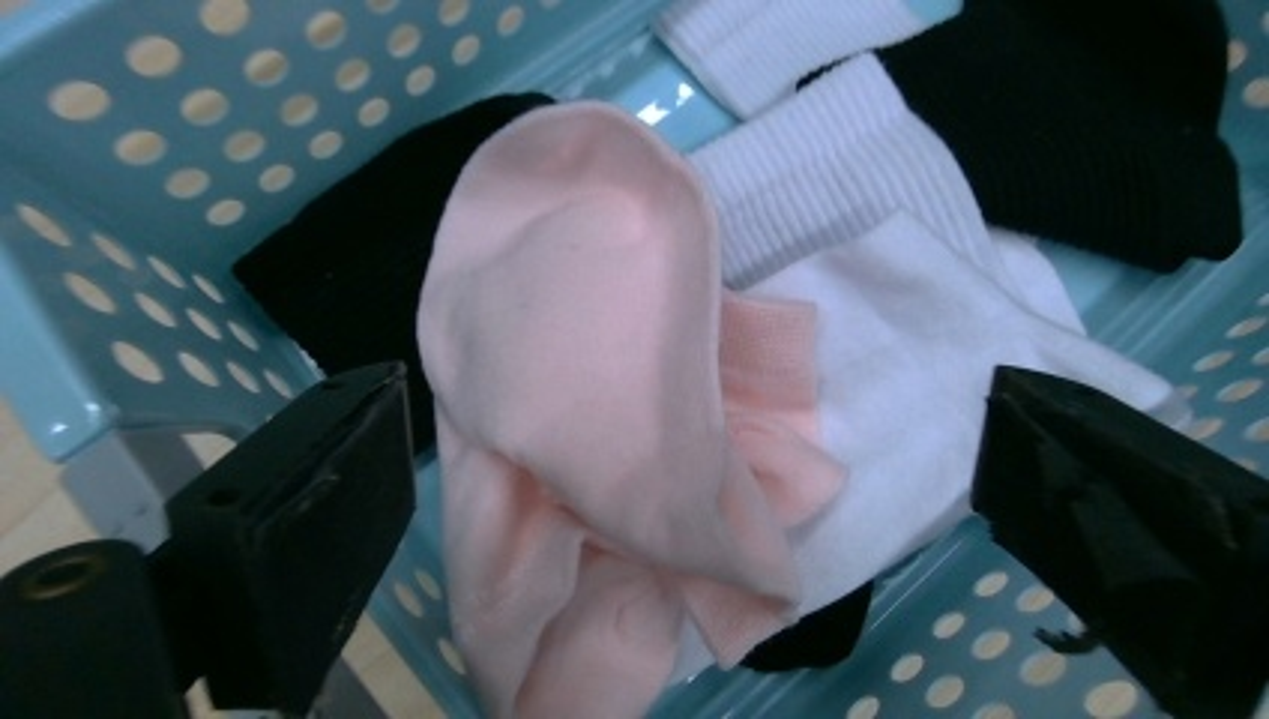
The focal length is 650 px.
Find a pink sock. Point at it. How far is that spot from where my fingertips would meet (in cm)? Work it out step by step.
Where the fingertips would meet: at (689, 403), depth ≈ 11.4 cm
Pink sock: at (600, 390), depth ≈ 14.0 cm
Ahead = object depth - fingertip depth = 14.0 - 11.4 = 2.6 cm
Right of the fingertips ≈ -1.7 cm
Down from the fingertips ≈ -0.1 cm
Straight-line distance = √(ahead² + right² + down²) = √(2.6² + (-1.7)² + (-0.1)²) = 3.1 cm
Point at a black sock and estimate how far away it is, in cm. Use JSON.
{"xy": [345, 271], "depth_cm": 17.5}
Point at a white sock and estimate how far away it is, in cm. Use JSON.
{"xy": [914, 328], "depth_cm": 16.1}
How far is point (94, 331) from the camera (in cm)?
10.5
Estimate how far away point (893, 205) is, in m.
0.171
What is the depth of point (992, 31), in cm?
19.5
